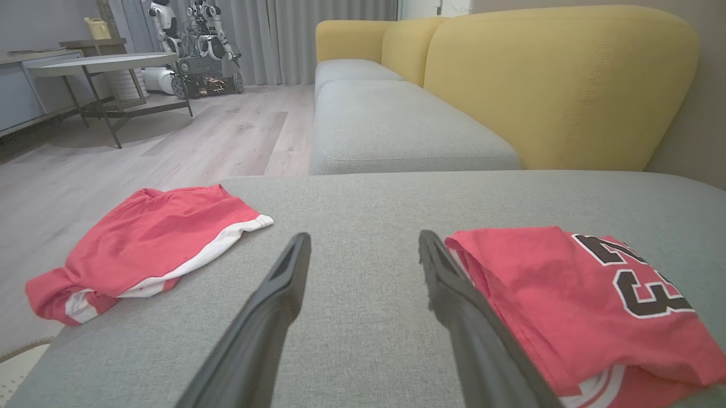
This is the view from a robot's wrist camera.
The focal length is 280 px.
<question>I want to know how far pixel (340, 394) is from the jersey near (567, 301).
Options: 20 cm | 11 cm</question>
<answer>20 cm</answer>
<question>I want to know how far pixel (369, 219) is from pixel (63, 343).
Options: 34 cm | 50 cm</question>
<answer>34 cm</answer>
<question>I want to know how far pixel (657, 166) is from pixel (277, 98).
Options: 289 cm | 203 cm</question>
<answer>289 cm</answer>
<question>I want to know how far pixel (216, 61) is from pixel (645, 143).
Options: 174 cm | 87 cm | 348 cm | 44 cm</question>
<answer>348 cm</answer>
